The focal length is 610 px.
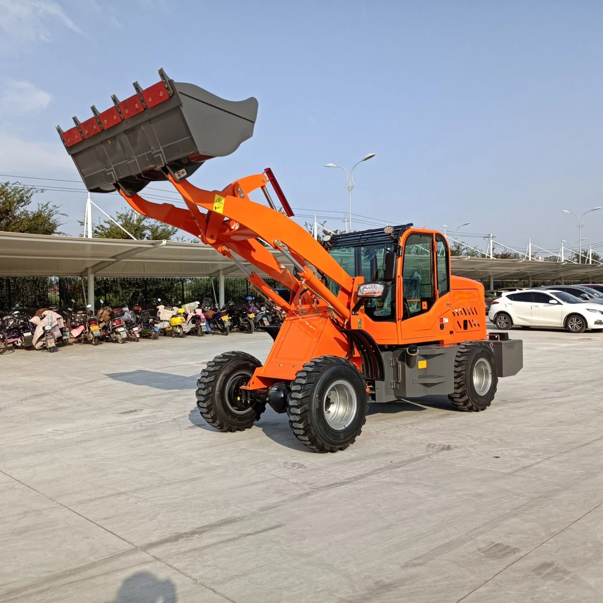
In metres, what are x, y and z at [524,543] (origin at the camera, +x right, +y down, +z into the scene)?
(1.44, 1.57, 3.94)

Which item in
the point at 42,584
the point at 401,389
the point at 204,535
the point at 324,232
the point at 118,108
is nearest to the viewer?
the point at 42,584

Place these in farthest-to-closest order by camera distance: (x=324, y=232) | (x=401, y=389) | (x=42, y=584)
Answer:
(x=324, y=232)
(x=401, y=389)
(x=42, y=584)

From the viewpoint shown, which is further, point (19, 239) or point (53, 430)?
point (19, 239)

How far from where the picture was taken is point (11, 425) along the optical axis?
791 centimetres

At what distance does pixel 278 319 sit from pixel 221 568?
1772 cm

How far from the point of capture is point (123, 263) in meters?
22.0

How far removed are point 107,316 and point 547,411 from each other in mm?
14832

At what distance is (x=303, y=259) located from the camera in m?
6.72

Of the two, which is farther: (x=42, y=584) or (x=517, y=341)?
(x=517, y=341)

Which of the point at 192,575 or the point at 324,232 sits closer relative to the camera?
the point at 192,575

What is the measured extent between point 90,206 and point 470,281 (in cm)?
1489

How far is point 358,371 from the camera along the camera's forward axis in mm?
6484

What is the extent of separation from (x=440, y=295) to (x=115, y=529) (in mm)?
5075

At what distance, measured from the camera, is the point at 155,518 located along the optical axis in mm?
4535

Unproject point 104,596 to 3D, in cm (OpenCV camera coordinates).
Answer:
(-110, 166, 341)

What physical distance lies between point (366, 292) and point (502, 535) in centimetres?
315

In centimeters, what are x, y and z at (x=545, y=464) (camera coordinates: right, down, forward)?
(227, 152, 566)

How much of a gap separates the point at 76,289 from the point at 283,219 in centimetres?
1962

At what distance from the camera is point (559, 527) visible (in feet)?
13.7

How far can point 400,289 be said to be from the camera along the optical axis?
7.32 meters

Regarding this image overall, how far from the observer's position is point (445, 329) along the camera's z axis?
803 centimetres

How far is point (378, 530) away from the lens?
422cm
